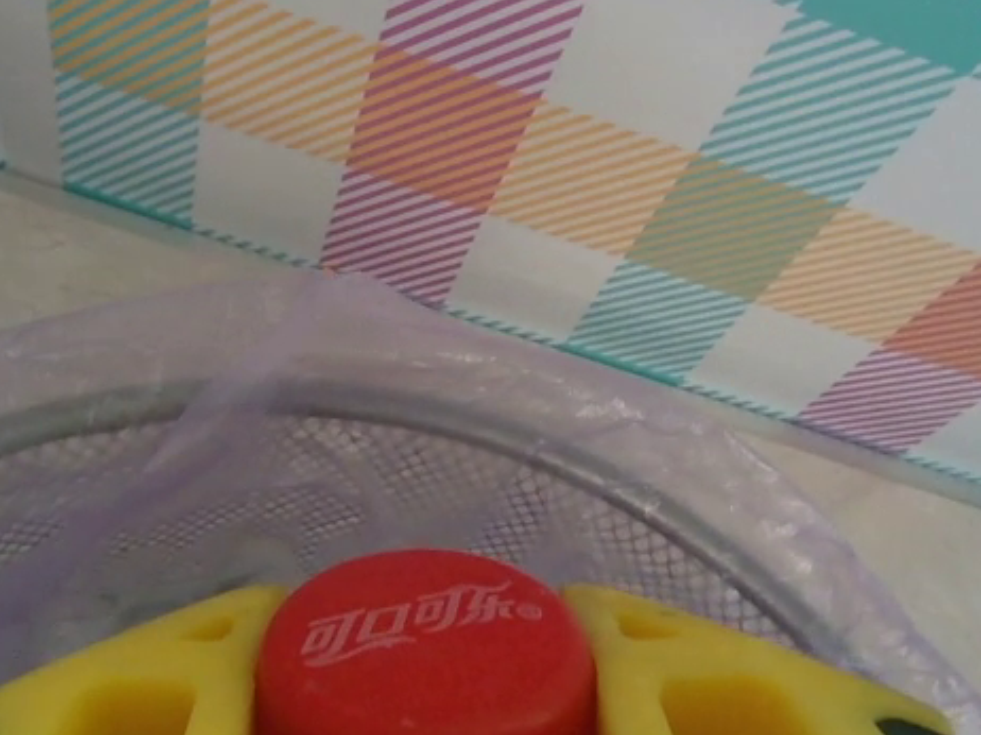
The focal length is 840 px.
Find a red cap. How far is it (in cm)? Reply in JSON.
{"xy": [425, 674], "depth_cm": 7.1}
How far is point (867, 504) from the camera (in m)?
0.545
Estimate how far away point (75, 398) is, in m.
0.154
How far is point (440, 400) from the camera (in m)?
0.170
